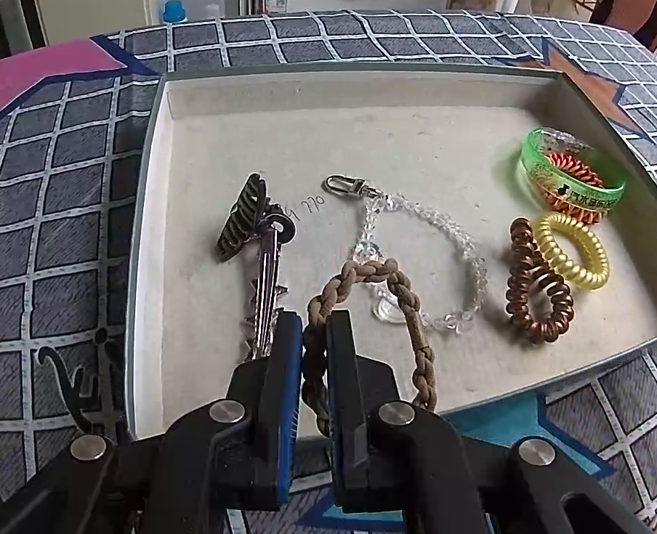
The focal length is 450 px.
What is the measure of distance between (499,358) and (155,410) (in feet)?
0.485

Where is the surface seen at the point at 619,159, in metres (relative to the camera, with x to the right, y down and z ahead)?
(0.197, -0.066, 0.250)

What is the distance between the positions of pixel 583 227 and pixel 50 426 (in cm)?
29.1

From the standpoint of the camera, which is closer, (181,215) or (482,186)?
(181,215)

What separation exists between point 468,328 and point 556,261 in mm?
57

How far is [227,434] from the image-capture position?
74 mm

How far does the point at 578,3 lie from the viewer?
2.662ft

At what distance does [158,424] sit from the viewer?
15.8 centimetres

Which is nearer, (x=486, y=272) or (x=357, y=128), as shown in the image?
(x=486, y=272)

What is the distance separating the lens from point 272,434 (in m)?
0.076

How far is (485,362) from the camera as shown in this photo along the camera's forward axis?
0.191 m

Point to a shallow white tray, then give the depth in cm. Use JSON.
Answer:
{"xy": [156, 164], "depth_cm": 21.9}

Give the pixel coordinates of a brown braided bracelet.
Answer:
[396, 285]

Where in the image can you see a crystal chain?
[450, 233]

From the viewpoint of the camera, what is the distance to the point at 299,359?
0.100 m

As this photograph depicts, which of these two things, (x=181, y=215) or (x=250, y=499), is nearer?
(x=250, y=499)

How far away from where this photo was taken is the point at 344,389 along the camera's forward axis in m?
0.087

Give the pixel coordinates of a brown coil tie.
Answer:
(538,288)

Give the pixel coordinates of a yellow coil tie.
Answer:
[574,251]

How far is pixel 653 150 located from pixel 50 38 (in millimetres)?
1108

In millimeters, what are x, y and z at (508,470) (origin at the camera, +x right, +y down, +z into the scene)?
(31, 36, 68)

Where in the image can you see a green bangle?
[574, 182]

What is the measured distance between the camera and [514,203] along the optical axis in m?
0.247
